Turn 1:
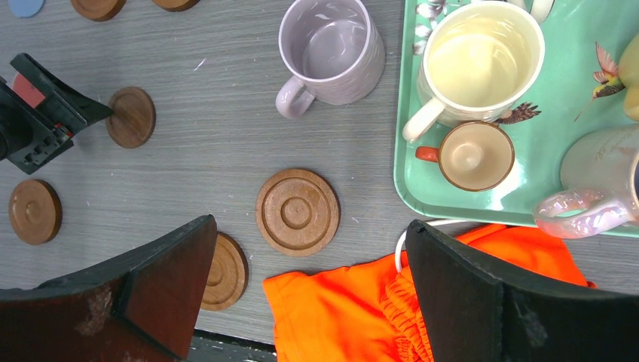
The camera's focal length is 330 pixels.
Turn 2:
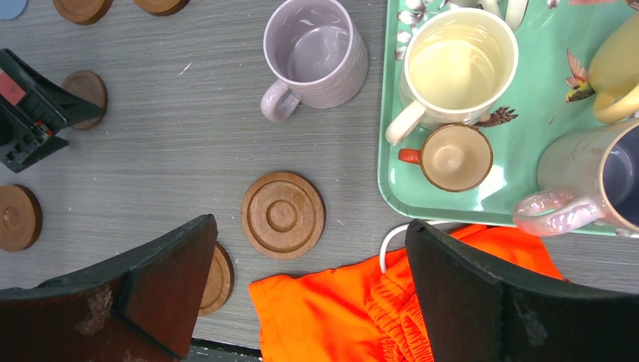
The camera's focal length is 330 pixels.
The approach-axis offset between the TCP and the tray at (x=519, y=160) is 15.6 cm.
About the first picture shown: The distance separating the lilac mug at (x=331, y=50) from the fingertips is 29.9 cm.
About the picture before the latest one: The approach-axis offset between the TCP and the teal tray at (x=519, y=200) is 12.2 cm.
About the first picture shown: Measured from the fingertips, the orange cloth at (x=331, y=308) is 27.1 cm away.
